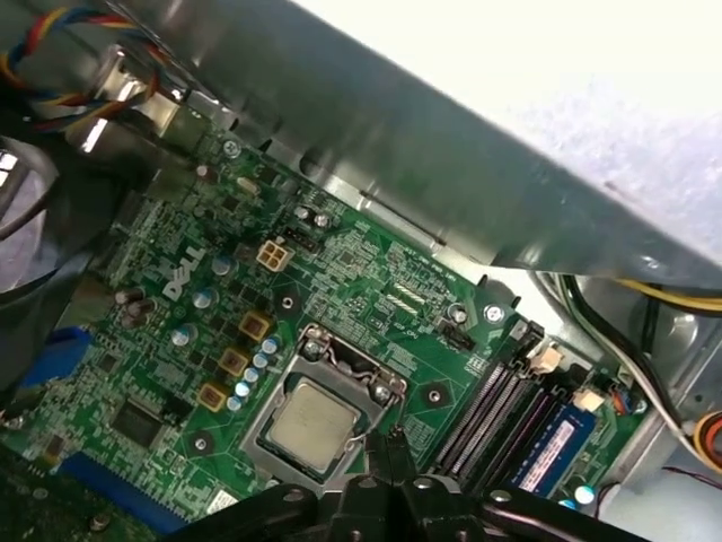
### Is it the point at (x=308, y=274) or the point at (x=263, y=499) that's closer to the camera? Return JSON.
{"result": "point at (x=263, y=499)"}

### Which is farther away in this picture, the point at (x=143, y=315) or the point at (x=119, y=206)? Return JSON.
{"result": "point at (x=143, y=315)"}

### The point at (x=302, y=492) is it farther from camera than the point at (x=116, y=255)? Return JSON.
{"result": false}

